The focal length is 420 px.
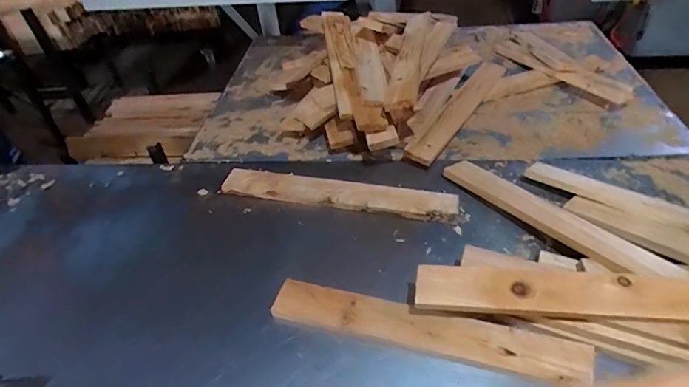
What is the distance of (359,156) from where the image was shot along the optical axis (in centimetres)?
102.8

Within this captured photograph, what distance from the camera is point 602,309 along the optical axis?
595 mm

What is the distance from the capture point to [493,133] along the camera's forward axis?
1065 mm

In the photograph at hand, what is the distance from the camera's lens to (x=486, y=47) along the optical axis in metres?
1.38

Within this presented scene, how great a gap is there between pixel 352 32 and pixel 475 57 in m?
0.36

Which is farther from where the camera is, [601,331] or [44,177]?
[44,177]

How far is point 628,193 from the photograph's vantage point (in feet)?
2.66

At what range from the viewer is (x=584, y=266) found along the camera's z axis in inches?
27.12

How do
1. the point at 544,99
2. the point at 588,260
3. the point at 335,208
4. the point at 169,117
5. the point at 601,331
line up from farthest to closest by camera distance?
the point at 169,117, the point at 544,99, the point at 335,208, the point at 588,260, the point at 601,331

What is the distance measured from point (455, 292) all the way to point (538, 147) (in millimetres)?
549

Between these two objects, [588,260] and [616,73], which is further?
[616,73]

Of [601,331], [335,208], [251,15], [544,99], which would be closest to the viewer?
[601,331]

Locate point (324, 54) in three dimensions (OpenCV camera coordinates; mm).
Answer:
(-54, -384, 1150)

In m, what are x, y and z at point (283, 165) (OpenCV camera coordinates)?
(-0.155, -0.070, 1.061)

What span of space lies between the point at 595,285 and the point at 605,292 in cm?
1.6

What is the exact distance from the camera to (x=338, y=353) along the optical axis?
65.0 centimetres

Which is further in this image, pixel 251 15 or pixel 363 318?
pixel 251 15

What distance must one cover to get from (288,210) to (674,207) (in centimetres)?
74.6

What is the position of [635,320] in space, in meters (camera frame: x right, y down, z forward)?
(0.412, 0.181, 0.591)

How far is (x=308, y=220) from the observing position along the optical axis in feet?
2.89

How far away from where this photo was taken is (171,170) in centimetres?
106.0

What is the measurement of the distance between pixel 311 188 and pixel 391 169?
206 millimetres

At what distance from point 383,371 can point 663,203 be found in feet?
2.03
